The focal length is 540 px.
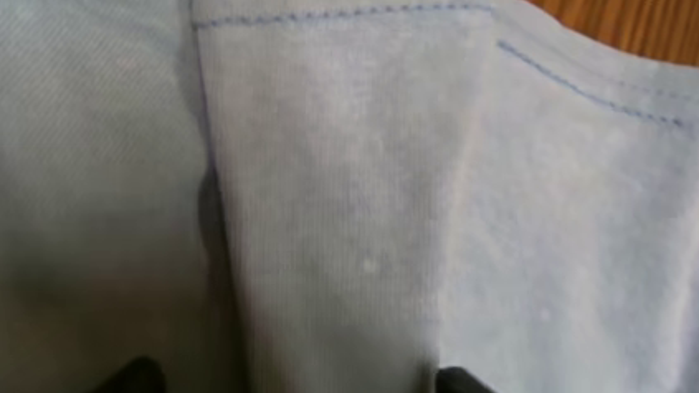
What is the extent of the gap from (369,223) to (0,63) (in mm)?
74

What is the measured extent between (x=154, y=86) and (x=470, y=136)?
6.8 centimetres

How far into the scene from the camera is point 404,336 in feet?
0.35

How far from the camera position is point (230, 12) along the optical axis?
0.339 feet

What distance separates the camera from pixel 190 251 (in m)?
0.10

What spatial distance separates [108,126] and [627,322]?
13.6 centimetres

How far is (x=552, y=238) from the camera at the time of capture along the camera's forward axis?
0.452 feet

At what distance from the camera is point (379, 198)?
4.30 inches

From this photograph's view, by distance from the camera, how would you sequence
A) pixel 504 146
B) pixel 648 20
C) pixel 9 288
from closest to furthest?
pixel 9 288 < pixel 504 146 < pixel 648 20

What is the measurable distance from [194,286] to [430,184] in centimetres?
5.2

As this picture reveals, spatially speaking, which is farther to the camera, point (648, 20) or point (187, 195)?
point (648, 20)

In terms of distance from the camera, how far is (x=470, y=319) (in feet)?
0.42

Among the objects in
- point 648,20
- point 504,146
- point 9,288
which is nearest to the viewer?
point 9,288

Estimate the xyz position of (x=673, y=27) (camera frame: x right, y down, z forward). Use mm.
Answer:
(91, -48, 159)

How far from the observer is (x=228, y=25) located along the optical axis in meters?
0.10

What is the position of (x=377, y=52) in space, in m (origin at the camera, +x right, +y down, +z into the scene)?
(0.006, -0.030, 0.113)

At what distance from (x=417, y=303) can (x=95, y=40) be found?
0.08 meters

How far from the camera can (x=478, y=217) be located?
5.09 inches

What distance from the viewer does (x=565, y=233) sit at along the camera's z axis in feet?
0.46

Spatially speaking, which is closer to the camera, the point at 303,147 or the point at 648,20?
the point at 303,147

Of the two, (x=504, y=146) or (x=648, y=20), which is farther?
(x=648, y=20)

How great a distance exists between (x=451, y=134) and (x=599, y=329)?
0.222 feet

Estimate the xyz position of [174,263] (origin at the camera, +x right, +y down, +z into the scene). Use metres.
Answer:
(-0.034, 0.013, 0.100)
